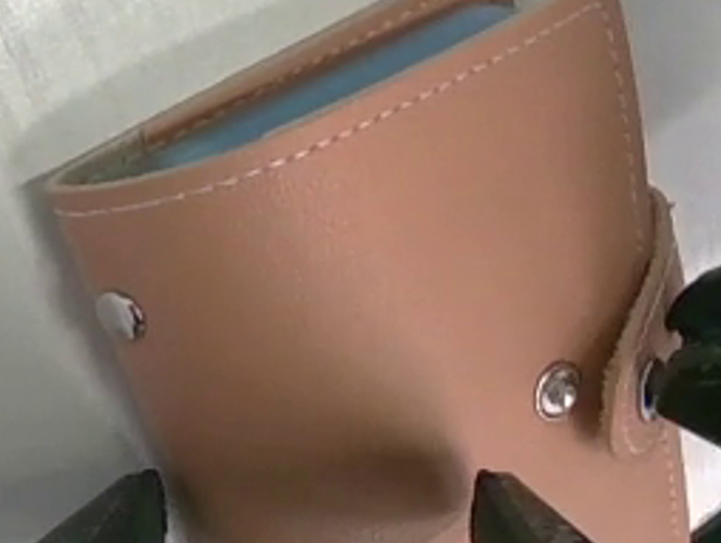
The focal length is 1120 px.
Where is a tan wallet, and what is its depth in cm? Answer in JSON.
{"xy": [359, 280], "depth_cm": 13.5}
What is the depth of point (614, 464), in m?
0.17
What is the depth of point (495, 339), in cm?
14.9
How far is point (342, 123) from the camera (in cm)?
12.7
